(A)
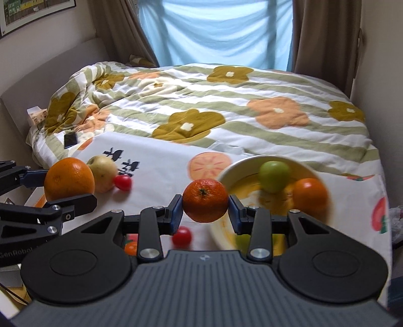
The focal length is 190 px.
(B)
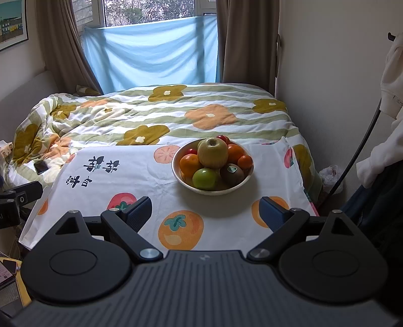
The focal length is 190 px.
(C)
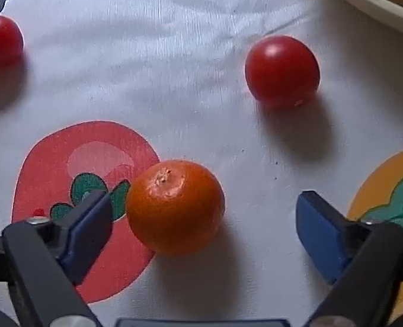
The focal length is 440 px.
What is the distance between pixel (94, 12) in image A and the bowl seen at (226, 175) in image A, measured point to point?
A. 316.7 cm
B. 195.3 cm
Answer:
B.
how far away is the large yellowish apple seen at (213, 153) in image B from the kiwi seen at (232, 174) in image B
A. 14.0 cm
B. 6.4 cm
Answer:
B.
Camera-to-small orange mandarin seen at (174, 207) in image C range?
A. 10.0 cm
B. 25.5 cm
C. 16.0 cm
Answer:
C.
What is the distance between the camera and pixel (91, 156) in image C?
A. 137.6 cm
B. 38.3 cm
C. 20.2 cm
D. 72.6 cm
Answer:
C.
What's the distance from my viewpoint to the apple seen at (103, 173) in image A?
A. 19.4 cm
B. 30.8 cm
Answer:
B.
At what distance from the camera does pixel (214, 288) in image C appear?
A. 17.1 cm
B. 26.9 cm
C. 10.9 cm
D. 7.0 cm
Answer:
A.
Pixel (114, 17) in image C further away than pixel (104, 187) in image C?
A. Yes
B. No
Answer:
A.
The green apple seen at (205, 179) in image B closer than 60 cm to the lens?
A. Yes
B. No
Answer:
A.
